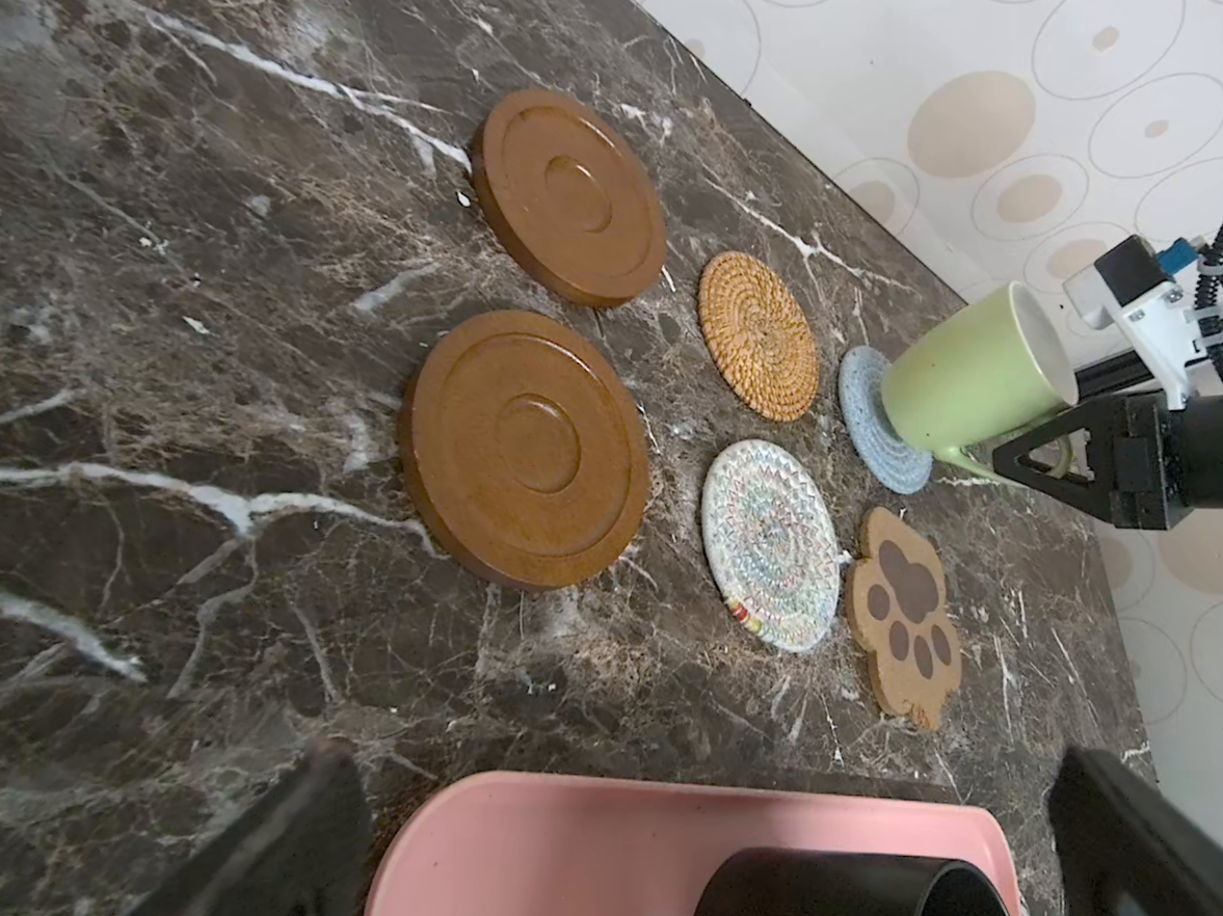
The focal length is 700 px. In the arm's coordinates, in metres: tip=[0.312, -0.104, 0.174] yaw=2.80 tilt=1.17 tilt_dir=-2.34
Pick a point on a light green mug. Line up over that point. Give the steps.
Light green mug: pixel (976, 377)
Where the gripper would land: (291, 820)
Gap right in the picture ≈ 0.304 m
Gap up in the picture ≈ 0.223 m
Picture right, in the arm's axes = (cos(yaw), sin(yaw)) = (cos(2.80), sin(2.80)) = (-0.942, 0.335)
Picture up, in the arm's axes = (-sin(yaw), cos(yaw)) = (-0.335, -0.942)
Move = gap right × picture right + gap up × picture up = 0.304 × (-0.942, 0.335) + 0.223 × (-0.335, -0.942) = (-0.361, -0.108) m
Goal = tip + move = (0.312, -0.104) + (-0.361, -0.108) = (-0.049, -0.212) m
Length of the move = √((-0.361)² + (-0.108)²) = 0.377 m
Lined up already (within 0.02 m)? 0.377 ≥ 0.02, so no
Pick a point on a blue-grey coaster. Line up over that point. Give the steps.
Blue-grey coaster: pixel (867, 445)
Where the gripper would land: (291, 820)
Gap right in the picture ≈ 0.302 m
Gap up in the picture ≈ 0.207 m
Picture right, in the arm's axes = (cos(yaw), sin(yaw)) = (cos(2.80), sin(2.80)) = (-0.942, 0.335)
Picture up, in the arm's axes = (-sin(yaw), cos(yaw)) = (-0.335, -0.942)
Move = gap right × picture right + gap up × picture up = 0.302 × (-0.942, 0.335) + 0.207 × (-0.335, -0.942) = (-0.354, -0.094) m
Goal = tip + move = (0.312, -0.104) + (-0.354, -0.094) = (-0.042, -0.198) m
Length of the move = √((-0.354)² + (-0.094)²) = 0.366 m
Lined up already (within 0.02 m)? 0.366 ≥ 0.02, so no
